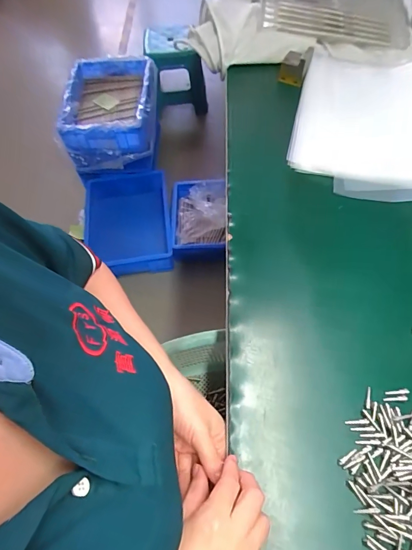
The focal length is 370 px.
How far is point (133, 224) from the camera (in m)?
1.266
